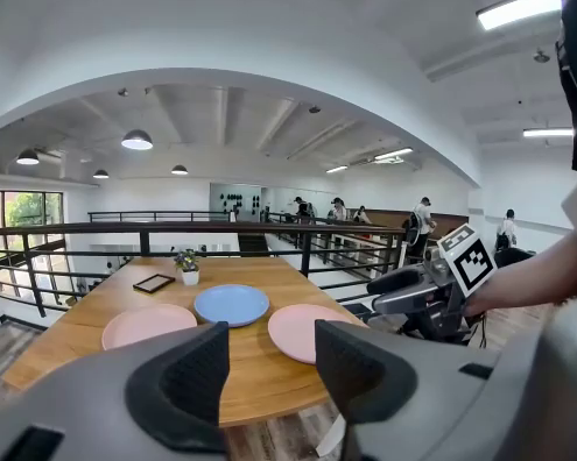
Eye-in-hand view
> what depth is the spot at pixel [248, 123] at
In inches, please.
168.3
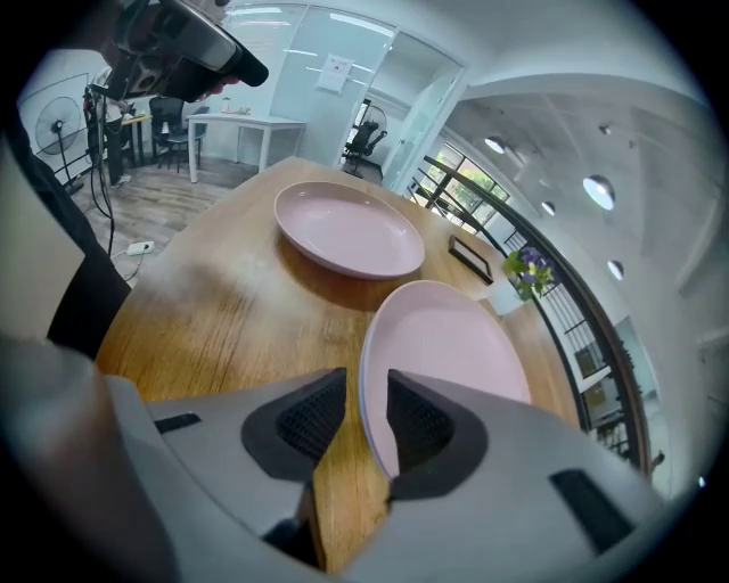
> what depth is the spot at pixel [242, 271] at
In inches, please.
6.4
